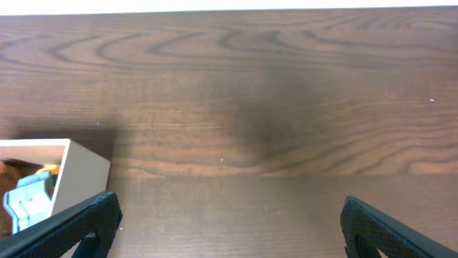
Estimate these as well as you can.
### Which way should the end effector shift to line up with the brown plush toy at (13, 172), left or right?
Left

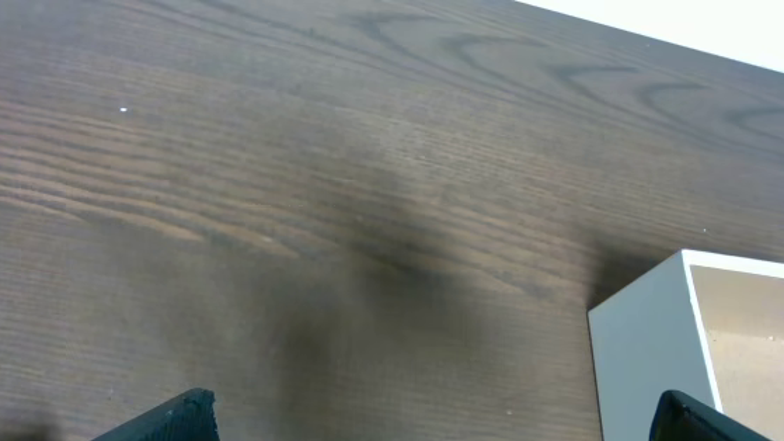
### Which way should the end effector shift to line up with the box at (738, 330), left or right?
Right

